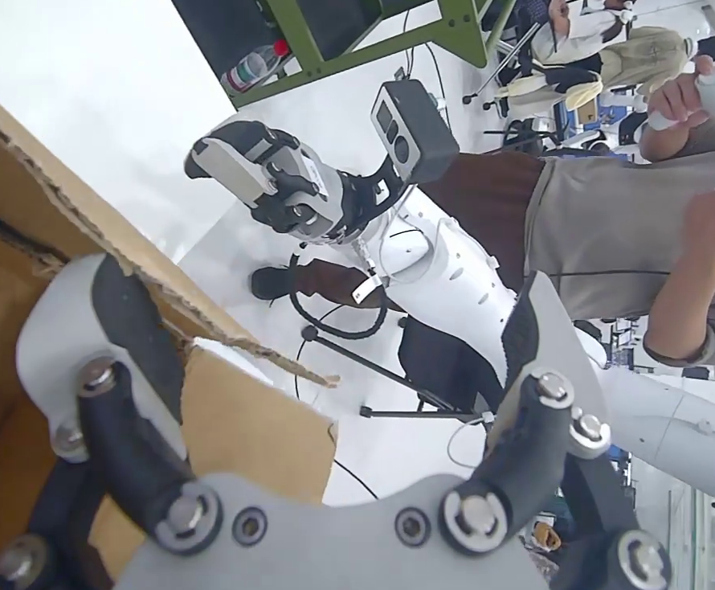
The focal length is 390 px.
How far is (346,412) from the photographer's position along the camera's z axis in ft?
5.686

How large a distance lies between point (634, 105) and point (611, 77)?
80.5 centimetres

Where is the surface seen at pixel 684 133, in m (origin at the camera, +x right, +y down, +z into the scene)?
(0.586, -0.286, 0.658)

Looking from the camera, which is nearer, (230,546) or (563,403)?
(230,546)

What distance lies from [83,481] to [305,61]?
2.890 feet

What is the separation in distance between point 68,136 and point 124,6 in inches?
5.58

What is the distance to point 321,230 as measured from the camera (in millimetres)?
302

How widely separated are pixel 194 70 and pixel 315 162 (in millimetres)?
208

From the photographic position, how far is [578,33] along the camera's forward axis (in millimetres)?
2416

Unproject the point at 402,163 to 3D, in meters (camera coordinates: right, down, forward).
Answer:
(0.031, -0.089, 0.257)

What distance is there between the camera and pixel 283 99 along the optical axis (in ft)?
4.298

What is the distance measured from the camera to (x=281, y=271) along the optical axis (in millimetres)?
1266

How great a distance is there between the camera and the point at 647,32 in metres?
2.658

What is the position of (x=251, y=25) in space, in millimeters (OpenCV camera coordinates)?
(-303, -774, 1006)

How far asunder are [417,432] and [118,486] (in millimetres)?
2344

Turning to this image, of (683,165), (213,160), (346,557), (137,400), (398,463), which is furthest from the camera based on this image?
(398,463)

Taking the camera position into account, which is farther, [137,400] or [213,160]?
[213,160]

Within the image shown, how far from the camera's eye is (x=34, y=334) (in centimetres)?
8.1

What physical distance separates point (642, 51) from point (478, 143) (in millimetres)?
1347

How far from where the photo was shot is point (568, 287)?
725 millimetres

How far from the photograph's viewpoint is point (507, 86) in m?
2.895

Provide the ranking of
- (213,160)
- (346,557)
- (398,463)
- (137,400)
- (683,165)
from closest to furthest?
(346,557) < (137,400) < (213,160) < (683,165) < (398,463)

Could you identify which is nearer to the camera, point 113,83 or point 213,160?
point 213,160
